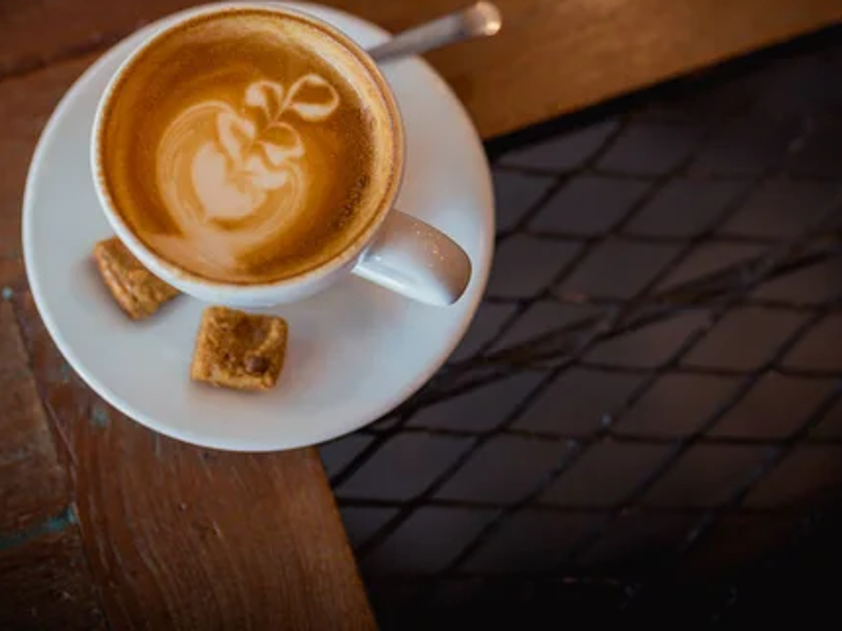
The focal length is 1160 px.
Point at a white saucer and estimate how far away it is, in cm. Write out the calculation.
Location: (324, 328)
Endpoints: (38, 304), (488, 257)
Span in pixels = √((488 - 38)² + (304 - 257)²) = 452 px
Real span ≈ 14.1 cm
Depth = focal length × real span / span in pixels = 1160 × 14.1 / 452 = 36.2 cm
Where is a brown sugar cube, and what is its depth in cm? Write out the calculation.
Location: (239, 349)
Endpoints: (194, 351), (284, 349)
Span in pixels = √((284 - 194)² + (351 - 349)²) = 90 px
Real span ≈ 2.7 cm
Depth = focal length × real span / span in pixels = 1160 × 2.7 / 90 = 34.8 cm
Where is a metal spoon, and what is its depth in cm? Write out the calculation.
Location: (441, 32)
Endpoints: (369, 55), (500, 14)
Span in pixels = √((500 - 369)² + (55 - 14)²) = 137 px
Real span ≈ 4.4 cm
Depth = focal length × real span / span in pixels = 1160 × 4.4 / 137 = 37.3 cm
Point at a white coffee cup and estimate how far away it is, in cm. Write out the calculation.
Location: (373, 249)
Endpoints: (94, 136), (467, 273)
Span in pixels = √((467 - 94)² + (273 - 136)²) = 397 px
Real span ≈ 11.5 cm
Depth = focal length × real span / span in pixels = 1160 × 11.5 / 397 = 33.6 cm
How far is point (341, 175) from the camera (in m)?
0.363
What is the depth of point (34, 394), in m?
0.378
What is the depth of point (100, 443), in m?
0.374
